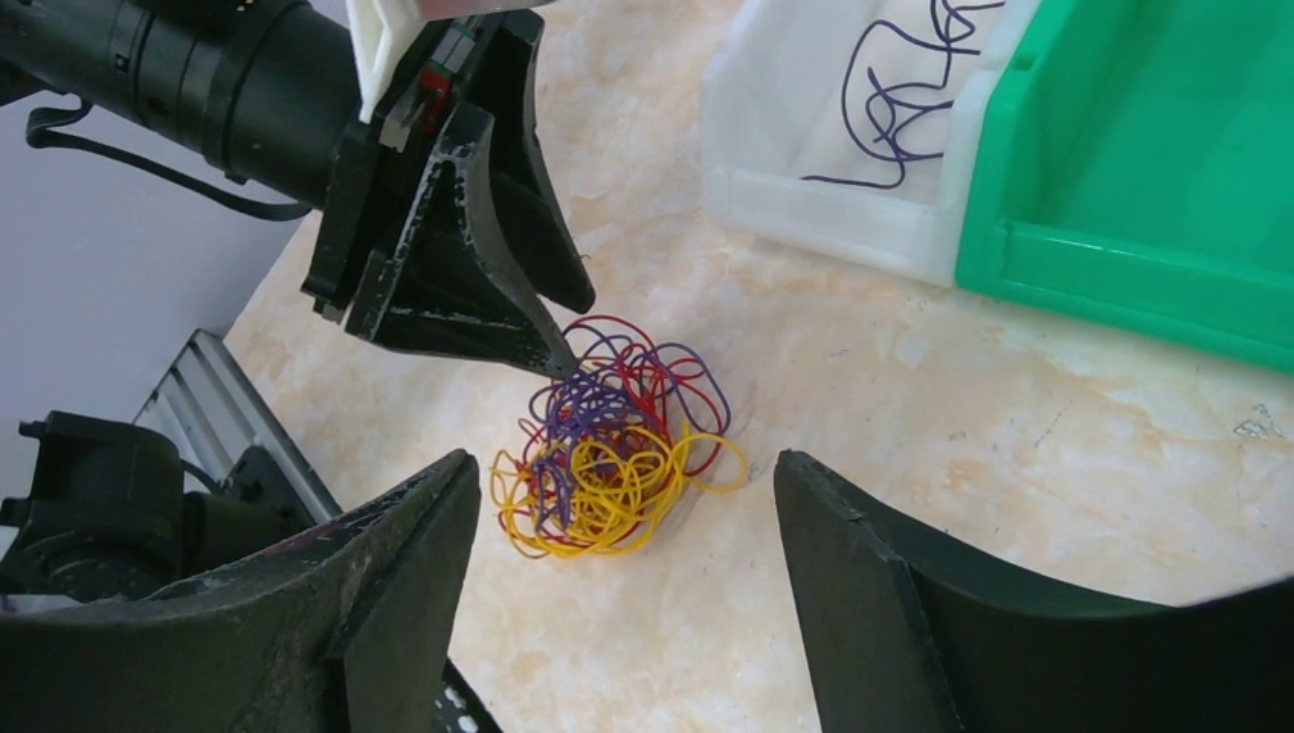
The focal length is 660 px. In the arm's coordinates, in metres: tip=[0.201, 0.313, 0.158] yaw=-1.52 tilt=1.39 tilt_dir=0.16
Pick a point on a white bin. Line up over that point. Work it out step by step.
White bin: pixel (774, 138)
Going straight down, the gripper lands at: (819, 574)
Offset right in the image: about 0.013 m, ignoring height (the point only appears left of the landing spot because of the viewpoint)
Offset up in the image: about 0.200 m
Image right, in the arm's axes = (cos(yaw), sin(yaw)) = (cos(-1.52), sin(-1.52)) = (0.051, -0.999)
Image up, in the arm's axes = (-sin(yaw), cos(yaw)) = (0.999, 0.051)
Move = offset right * image right + offset up * image up = 0.013 * (0.051, -0.999) + 0.200 * (0.999, 0.051) = (0.200, -0.003) m
New position = tip + move = (0.201, 0.313) + (0.200, -0.003) = (0.401, 0.310) m
Length of the move = sqrt(0.200^2 + (-0.003)^2) = 0.200 m
Lined up already (within 0.02 m)? 0.200 >= 0.02, so no
